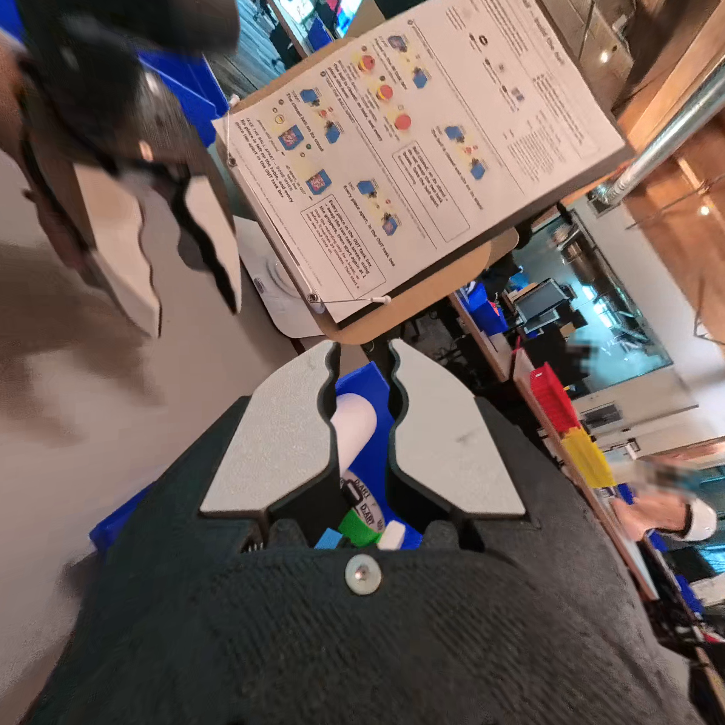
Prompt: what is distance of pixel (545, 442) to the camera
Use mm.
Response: 1691 millimeters

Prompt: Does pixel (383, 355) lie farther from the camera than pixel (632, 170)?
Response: no

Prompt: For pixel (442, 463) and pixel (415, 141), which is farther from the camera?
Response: pixel (415, 141)

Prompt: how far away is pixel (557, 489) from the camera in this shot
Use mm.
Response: 68 millimeters

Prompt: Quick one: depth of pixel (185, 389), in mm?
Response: 303 millimeters

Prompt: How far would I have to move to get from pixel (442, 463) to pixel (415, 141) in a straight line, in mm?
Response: 420 millimeters

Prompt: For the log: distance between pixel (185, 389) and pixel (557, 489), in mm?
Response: 323 millimeters

